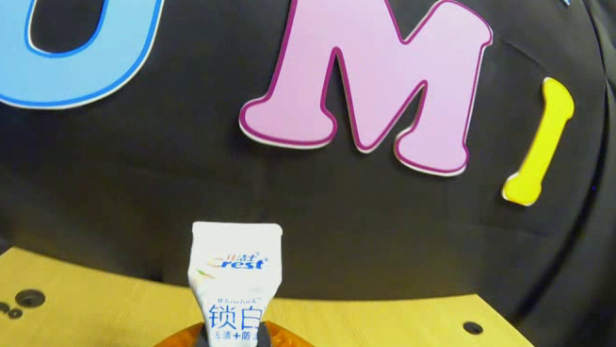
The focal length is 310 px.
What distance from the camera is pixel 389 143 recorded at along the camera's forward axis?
37.6 cm

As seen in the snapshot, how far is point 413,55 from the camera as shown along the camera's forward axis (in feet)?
1.096

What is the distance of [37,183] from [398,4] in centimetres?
54.4

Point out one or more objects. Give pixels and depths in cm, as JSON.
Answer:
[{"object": "toothpaste tube", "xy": [234, 289], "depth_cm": 12.5}]

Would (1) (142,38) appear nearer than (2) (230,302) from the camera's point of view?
No

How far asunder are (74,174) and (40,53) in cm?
18.6

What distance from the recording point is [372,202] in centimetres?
41.0

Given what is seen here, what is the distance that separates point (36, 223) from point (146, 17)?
38.0 cm

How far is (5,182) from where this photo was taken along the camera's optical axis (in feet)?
0.881

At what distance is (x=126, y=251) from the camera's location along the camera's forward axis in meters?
0.374

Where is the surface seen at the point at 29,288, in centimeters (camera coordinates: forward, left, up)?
(27.9, 41.2, -19.8)

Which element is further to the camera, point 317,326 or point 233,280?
point 317,326

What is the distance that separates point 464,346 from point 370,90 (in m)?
0.522

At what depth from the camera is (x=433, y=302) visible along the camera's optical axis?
1.855ft

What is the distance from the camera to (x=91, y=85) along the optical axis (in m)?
0.255

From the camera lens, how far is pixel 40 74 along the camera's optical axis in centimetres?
22.6

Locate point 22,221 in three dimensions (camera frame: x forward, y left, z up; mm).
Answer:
(305, 436, -78)

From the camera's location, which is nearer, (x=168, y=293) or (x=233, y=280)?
(x=233, y=280)
